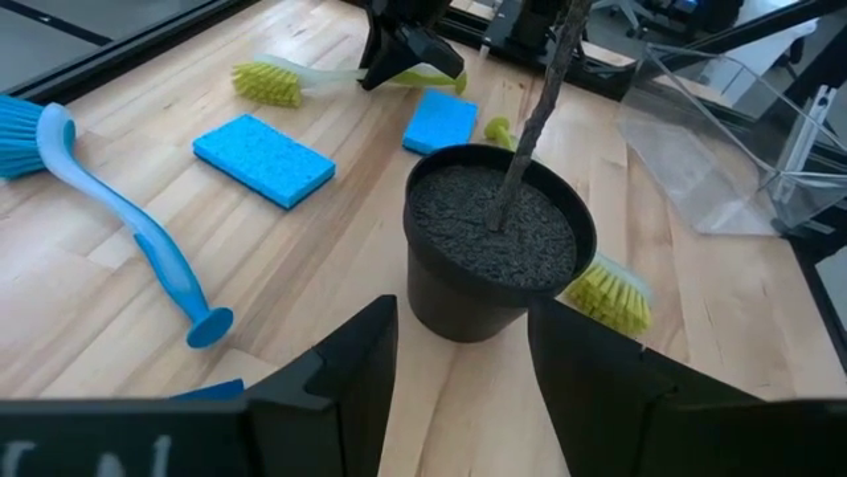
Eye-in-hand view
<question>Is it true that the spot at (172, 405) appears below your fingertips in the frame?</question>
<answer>Yes.</answer>
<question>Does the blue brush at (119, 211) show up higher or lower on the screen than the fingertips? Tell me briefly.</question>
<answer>In the photo, the blue brush at (119, 211) appears higher than the fingertips.</answer>
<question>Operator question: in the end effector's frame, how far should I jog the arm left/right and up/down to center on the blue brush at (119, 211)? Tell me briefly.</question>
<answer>Shift 22.3 centimeters left and 2.4 centimeters down.</answer>
